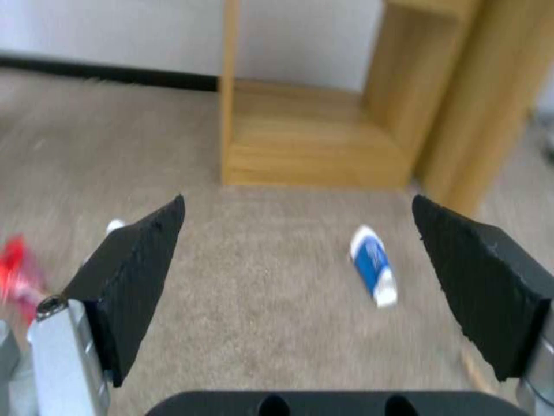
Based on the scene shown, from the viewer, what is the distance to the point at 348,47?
1.128 meters

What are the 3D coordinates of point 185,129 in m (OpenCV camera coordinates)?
(-0.299, -0.188, 0.912)

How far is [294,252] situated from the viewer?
2.099 ft

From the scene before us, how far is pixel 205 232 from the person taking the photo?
638 mm

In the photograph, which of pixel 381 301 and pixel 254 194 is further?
pixel 254 194

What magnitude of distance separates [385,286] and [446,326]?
0.494 ft

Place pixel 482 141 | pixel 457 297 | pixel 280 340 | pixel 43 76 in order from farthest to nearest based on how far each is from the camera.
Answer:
1. pixel 43 76
2. pixel 482 141
3. pixel 280 340
4. pixel 457 297

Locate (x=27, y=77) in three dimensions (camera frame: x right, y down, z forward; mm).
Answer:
(-873, -337, 971)

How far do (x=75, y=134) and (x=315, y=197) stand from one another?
2.325ft

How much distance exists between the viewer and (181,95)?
106.8 cm

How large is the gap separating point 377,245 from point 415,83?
1.389ft

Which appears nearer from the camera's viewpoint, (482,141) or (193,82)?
(482,141)

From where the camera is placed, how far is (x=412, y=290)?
61.9 cm

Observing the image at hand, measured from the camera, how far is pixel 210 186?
0.748 metres

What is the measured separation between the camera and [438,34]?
71.5cm

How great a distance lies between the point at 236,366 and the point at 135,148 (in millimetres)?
583

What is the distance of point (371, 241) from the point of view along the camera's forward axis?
1.983ft
